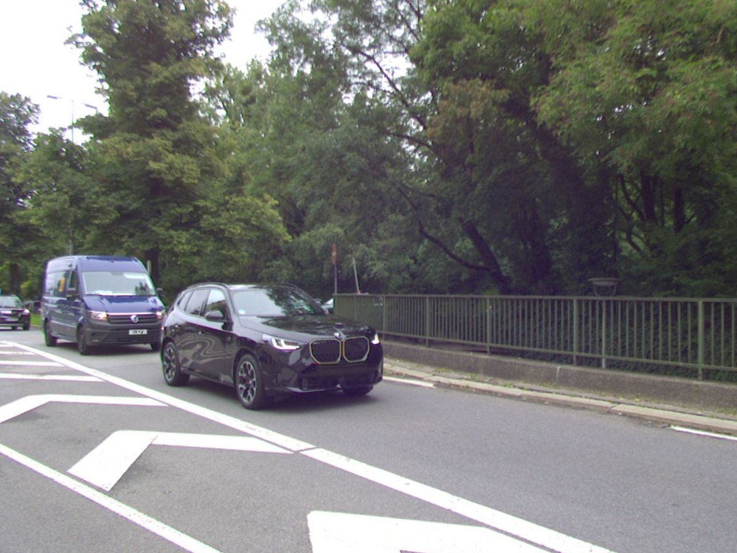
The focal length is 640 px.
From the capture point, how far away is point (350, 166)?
18581 millimetres

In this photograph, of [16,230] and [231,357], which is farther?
[16,230]

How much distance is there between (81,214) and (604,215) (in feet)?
73.8

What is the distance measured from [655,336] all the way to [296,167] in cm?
961

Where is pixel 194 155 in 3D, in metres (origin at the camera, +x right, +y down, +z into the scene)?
(-9.43, -6.40, 35.09)

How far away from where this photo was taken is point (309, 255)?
5993cm

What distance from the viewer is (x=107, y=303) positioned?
1638cm

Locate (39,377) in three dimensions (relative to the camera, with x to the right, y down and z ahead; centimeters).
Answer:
(-620, 185, 1227)

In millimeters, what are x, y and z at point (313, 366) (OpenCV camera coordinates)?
(-705, 1126, 8192)

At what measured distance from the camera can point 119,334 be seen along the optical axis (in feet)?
52.5

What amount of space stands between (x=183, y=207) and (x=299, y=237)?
3715cm

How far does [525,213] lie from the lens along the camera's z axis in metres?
21.0

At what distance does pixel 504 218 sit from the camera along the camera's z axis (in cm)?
1848

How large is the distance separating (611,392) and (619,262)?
29.8 ft

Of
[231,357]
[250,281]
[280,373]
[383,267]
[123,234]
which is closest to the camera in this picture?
[280,373]

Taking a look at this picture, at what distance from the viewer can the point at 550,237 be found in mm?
21464

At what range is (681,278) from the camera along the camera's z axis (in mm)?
15265

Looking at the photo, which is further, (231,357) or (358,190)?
(358,190)

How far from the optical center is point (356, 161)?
15.5 metres

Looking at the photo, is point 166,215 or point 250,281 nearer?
point 166,215

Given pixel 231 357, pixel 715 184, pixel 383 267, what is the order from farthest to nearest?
1. pixel 383 267
2. pixel 715 184
3. pixel 231 357

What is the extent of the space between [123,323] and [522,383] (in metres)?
10.6

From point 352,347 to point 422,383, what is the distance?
2393 mm
